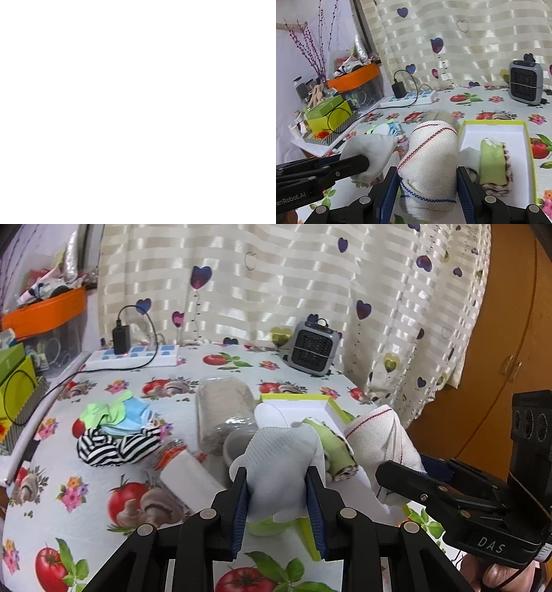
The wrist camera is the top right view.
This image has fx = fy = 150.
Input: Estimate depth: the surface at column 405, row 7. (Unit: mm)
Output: 550 mm
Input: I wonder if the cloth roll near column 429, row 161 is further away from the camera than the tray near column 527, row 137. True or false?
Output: False
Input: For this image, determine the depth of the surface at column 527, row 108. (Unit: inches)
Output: 14.6 in
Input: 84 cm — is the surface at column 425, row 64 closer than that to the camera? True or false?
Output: True
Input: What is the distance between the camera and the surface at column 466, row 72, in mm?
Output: 587 mm
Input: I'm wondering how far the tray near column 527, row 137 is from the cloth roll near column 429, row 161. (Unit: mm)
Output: 261 mm
